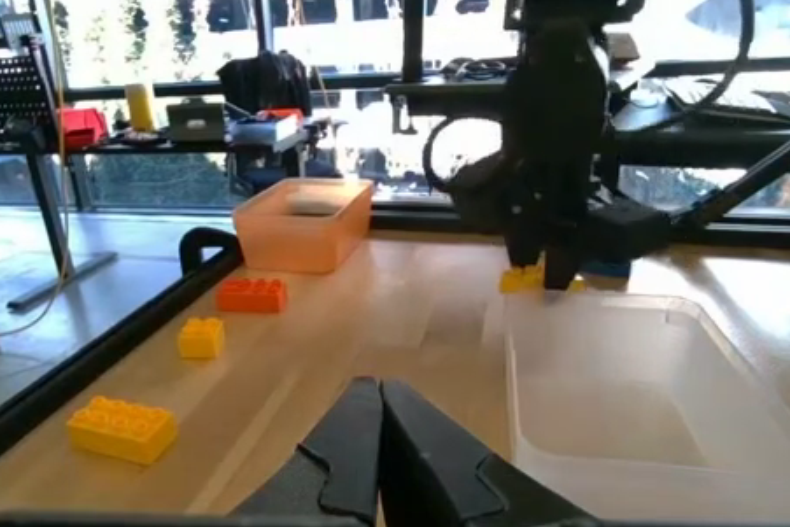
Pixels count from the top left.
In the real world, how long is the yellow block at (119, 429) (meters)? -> 0.07 meters.
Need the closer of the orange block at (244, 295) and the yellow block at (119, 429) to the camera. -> The yellow block.
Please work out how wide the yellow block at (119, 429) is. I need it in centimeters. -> 4 centimeters.
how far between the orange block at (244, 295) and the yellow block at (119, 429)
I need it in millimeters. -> 227 millimeters.
